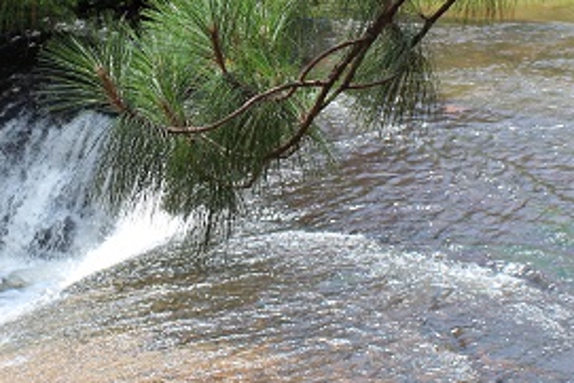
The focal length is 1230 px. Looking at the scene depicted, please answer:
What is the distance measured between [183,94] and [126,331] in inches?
116

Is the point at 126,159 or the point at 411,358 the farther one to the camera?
the point at 411,358

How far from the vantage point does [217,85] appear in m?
3.03

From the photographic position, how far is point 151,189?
311cm

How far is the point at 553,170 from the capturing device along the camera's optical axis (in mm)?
7394

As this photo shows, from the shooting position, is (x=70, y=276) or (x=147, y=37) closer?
(x=147, y=37)

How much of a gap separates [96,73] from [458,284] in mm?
3310

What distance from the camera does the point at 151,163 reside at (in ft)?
10.1

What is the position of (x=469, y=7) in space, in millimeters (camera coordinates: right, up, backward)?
(524, 533, -3583)

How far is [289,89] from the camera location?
3.03m

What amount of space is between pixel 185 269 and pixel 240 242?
0.38 metres

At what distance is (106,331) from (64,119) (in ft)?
9.48

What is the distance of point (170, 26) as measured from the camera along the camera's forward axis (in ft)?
9.89

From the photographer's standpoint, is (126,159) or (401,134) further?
(401,134)

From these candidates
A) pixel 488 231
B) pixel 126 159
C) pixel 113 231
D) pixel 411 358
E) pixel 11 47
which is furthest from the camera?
pixel 11 47

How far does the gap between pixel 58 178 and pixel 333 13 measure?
5306mm

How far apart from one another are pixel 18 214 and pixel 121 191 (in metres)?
5.29

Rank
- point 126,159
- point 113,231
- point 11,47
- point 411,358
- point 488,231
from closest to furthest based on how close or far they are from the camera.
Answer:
1. point 126,159
2. point 411,358
3. point 488,231
4. point 113,231
5. point 11,47

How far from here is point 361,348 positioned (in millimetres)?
5326

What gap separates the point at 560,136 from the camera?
7.99m

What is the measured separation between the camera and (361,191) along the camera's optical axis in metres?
7.34

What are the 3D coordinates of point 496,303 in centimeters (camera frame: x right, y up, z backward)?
(95, -51, -574)

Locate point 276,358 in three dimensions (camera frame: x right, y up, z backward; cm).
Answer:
(-5, -71, -528)
